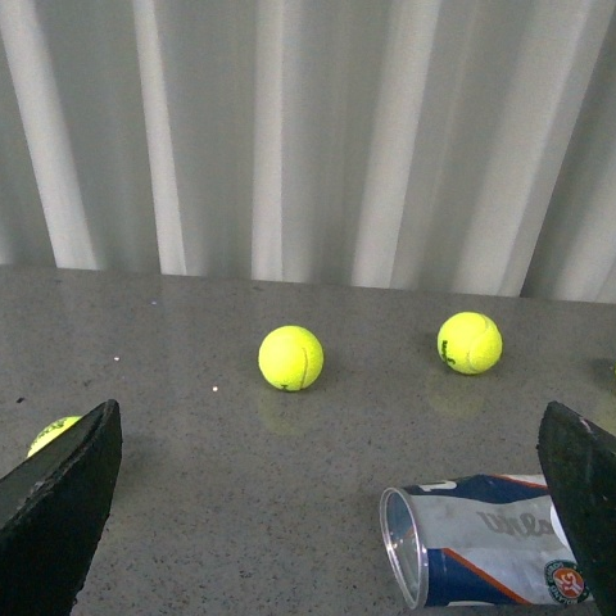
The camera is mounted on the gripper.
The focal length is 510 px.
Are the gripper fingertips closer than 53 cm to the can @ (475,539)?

Yes.

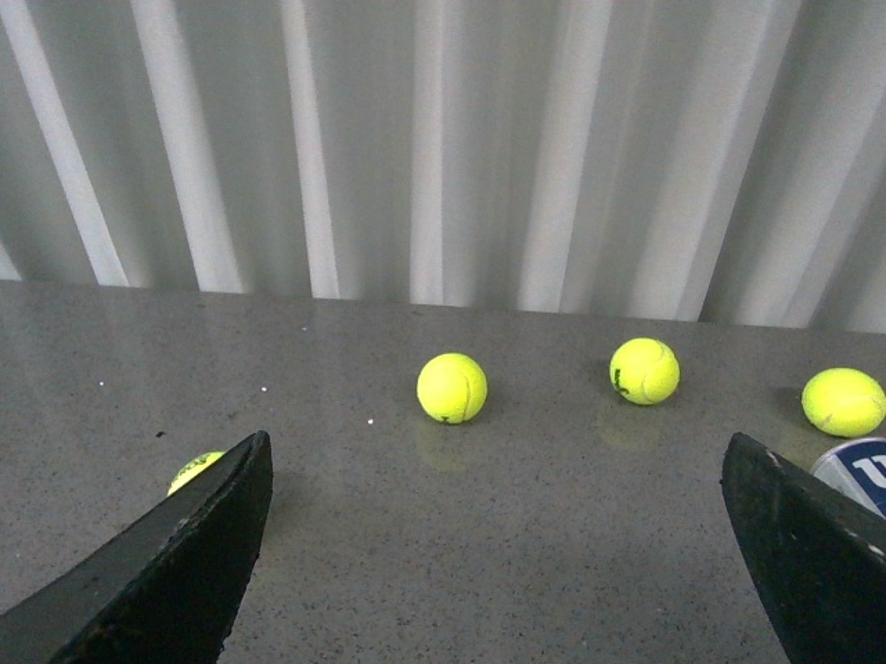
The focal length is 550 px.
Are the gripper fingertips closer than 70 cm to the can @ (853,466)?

Yes.

